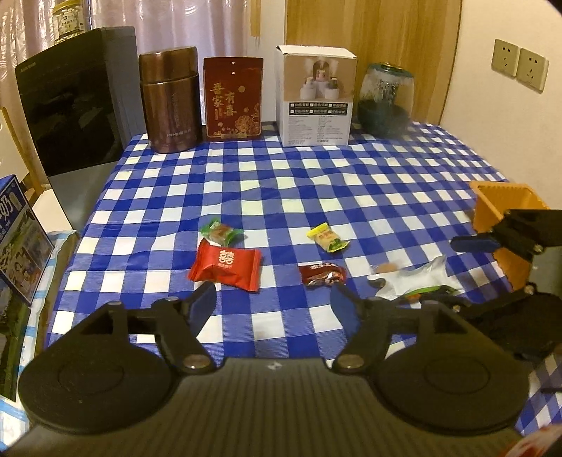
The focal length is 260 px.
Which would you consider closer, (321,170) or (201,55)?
(321,170)

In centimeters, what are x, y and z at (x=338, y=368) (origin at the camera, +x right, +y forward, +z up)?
(1.7, 5.8, -3.8)

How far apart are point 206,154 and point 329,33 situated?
382 millimetres

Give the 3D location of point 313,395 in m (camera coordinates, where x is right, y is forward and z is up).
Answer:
(0.009, 0.049, -0.039)

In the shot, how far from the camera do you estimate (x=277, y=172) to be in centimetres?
41.5

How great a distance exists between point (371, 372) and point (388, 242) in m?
0.279

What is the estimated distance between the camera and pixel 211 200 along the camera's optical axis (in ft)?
1.168

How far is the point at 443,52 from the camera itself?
499 mm

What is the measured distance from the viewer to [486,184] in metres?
0.302

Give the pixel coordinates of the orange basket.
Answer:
[502, 211]

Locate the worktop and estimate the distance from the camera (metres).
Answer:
(316, 183), 0.396 metres

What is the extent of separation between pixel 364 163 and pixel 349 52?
0.700 ft

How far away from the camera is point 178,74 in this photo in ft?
1.254

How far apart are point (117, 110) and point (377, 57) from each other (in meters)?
0.670

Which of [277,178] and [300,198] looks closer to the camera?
[300,198]

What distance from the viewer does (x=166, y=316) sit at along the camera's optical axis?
83 mm

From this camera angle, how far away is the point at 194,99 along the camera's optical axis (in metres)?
0.429

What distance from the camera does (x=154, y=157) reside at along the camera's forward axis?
1.463 ft

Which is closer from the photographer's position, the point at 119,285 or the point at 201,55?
the point at 119,285
